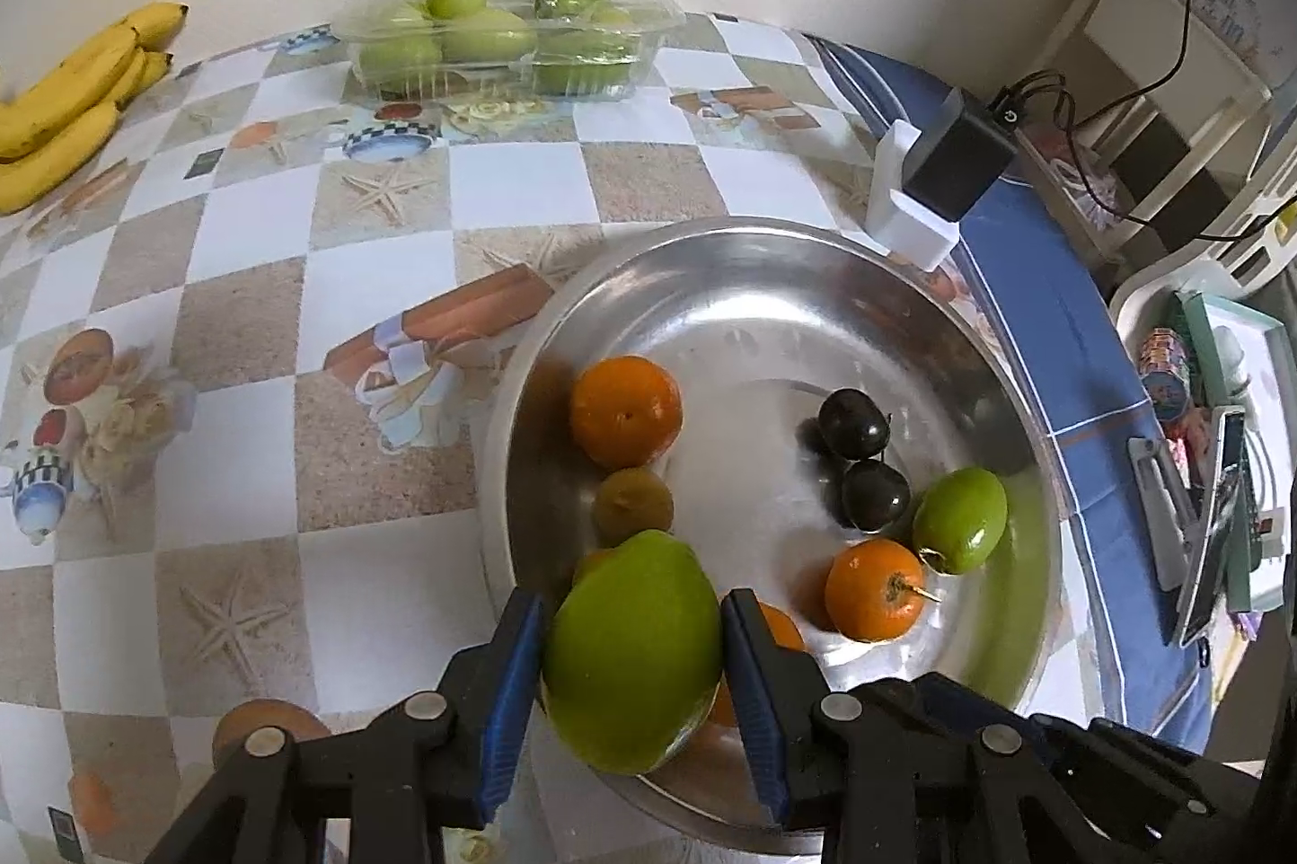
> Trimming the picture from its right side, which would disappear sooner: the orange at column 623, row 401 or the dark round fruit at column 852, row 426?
the dark round fruit
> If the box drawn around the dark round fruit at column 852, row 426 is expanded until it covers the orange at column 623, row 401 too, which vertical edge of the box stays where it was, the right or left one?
right
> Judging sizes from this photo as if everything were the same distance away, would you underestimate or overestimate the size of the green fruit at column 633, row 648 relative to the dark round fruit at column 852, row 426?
overestimate
